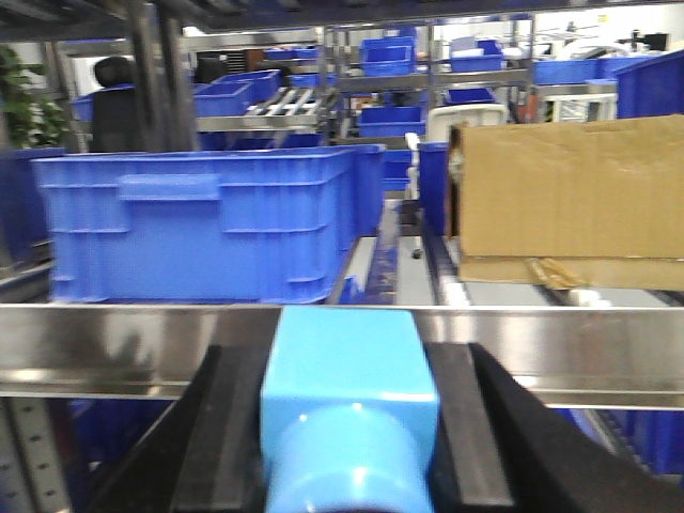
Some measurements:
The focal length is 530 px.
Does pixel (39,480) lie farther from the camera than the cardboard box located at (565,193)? Yes
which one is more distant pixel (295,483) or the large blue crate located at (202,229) large blue crate located at (202,229)
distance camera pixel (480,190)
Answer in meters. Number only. 0.642
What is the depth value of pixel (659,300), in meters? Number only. 0.584
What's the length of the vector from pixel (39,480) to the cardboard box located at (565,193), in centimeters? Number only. 80.3
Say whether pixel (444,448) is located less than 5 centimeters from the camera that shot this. No
